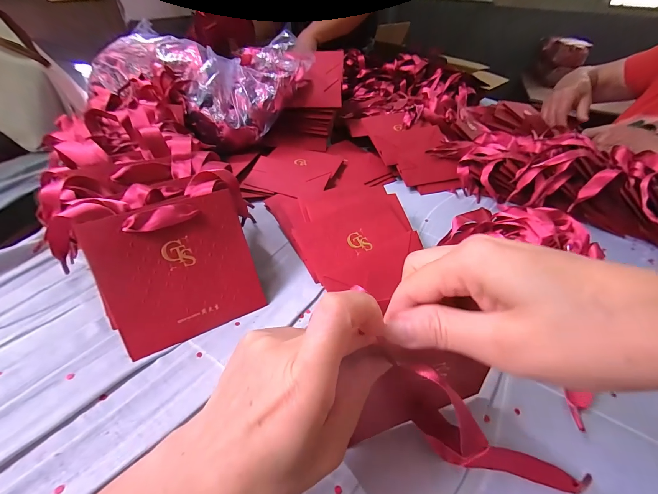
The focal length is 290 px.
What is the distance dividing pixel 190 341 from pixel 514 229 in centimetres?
40.5

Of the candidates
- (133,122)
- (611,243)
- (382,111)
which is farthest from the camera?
(382,111)

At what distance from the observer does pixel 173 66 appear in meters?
0.521

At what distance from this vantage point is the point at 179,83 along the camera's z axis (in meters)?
0.521

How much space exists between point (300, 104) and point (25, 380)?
54.5 cm

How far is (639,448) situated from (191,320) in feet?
1.398

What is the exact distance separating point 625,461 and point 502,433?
9.9cm

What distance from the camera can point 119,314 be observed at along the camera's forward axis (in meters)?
0.284

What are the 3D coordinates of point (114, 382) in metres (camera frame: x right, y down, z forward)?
(-0.200, 0.126, 0.268)

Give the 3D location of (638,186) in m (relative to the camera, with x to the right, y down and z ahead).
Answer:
(0.466, -0.090, 0.433)

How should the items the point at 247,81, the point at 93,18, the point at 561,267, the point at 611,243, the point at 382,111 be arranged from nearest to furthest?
the point at 561,267 → the point at 611,243 → the point at 247,81 → the point at 382,111 → the point at 93,18

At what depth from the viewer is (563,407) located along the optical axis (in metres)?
0.265

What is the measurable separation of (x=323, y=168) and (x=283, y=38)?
0.253 metres

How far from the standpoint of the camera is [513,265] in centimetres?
11.4

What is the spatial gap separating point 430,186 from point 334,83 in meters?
0.280

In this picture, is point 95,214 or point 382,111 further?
point 382,111

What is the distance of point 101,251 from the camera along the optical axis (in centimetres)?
26.9

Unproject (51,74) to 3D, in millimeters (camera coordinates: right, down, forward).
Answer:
(-540, -335, 559)

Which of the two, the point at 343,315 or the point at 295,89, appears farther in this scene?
the point at 295,89

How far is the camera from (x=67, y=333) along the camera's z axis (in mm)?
297

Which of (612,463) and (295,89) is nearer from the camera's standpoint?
(612,463)

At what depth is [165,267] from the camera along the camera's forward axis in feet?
0.958

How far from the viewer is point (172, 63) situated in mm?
522
